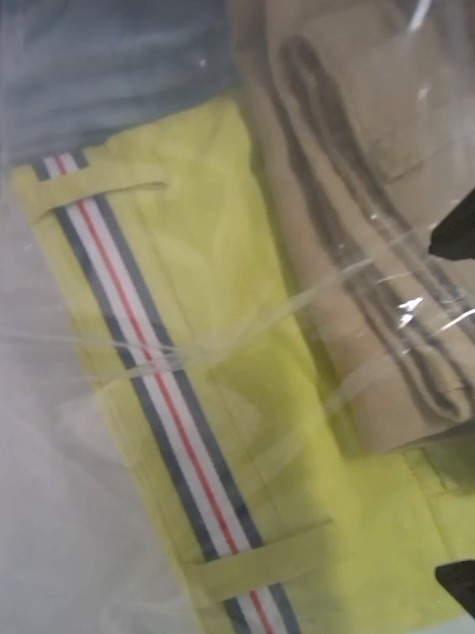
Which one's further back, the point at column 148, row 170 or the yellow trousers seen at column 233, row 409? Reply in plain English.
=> Of the two, the point at column 148, row 170 and the yellow trousers seen at column 233, row 409, the farther is the point at column 148, row 170.
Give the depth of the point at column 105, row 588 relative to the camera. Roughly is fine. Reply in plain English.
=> As far as I can tell, the point at column 105, row 588 is 14 cm from the camera.
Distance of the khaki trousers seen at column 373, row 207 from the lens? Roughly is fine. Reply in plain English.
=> Relative to the camera, the khaki trousers seen at column 373, row 207 sit at a depth of 16 cm.
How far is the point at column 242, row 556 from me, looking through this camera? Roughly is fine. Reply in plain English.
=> The distance between the camera and the point at column 242, row 556 comes out to 14 cm.
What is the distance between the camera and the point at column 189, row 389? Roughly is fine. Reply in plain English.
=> The scene depth at the point at column 189, row 389 is 16 cm.
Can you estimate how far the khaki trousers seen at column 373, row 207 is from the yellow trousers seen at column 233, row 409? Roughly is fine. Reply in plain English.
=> The 3D distance between the yellow trousers seen at column 233, row 409 and the khaki trousers seen at column 373, row 207 comes to 10 cm.
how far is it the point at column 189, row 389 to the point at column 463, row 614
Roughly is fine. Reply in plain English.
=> The direct distance between the point at column 189, row 389 and the point at column 463, row 614 works out to 15 cm.
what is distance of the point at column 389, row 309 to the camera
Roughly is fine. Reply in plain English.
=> From where the picture was taken, the point at column 389, row 309 is about 15 cm away.
